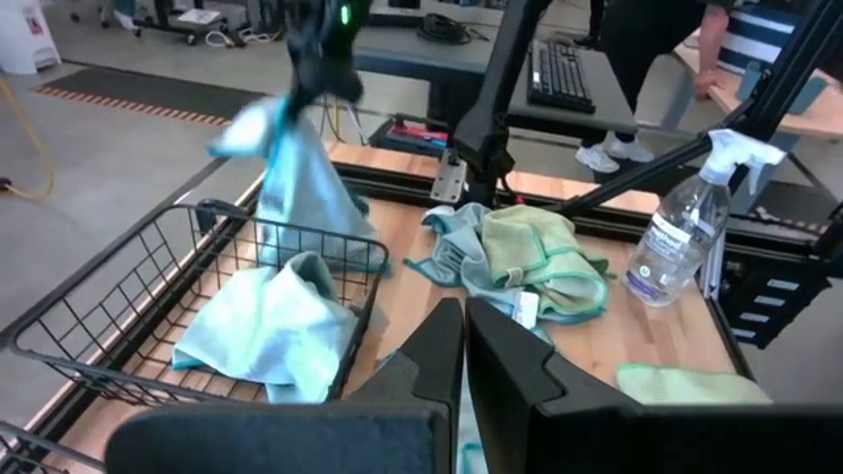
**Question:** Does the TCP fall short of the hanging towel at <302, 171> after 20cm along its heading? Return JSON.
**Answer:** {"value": true}

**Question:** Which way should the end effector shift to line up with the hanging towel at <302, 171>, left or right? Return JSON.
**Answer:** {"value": "left"}

